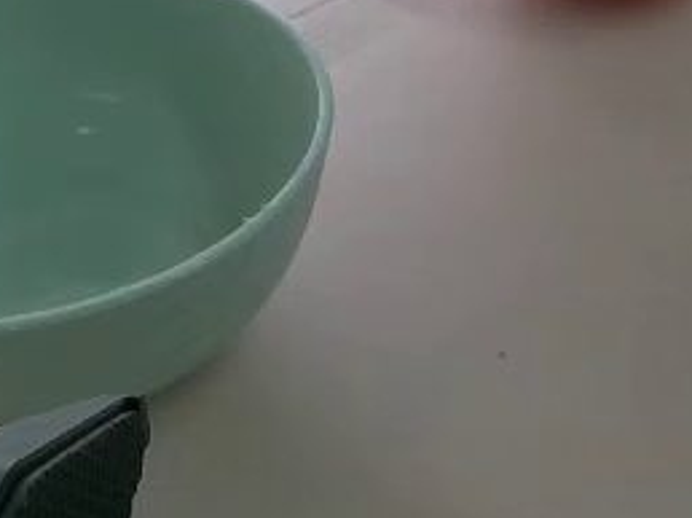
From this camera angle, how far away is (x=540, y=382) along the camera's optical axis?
0.24 meters

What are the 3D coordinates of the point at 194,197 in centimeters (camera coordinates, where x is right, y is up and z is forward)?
(-3.7, 1.5, 27.2)

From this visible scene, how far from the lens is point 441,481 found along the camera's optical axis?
0.22 meters

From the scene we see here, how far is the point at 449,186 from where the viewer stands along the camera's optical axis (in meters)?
0.29

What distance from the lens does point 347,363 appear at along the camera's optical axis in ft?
0.80

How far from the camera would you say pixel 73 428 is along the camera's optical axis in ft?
0.30

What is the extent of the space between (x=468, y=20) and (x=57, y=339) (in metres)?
0.22

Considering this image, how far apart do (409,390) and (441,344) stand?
0.63 inches

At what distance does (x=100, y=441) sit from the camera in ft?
0.30

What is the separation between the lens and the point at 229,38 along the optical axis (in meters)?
0.26

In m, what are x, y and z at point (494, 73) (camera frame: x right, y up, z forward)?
(0.046, 0.057, 0.340)

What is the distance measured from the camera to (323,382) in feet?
0.79

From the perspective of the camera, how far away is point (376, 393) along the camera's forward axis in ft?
0.78

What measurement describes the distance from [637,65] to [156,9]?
6.08 inches

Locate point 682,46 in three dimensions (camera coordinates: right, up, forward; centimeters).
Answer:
(10.8, 6.8, 34.7)
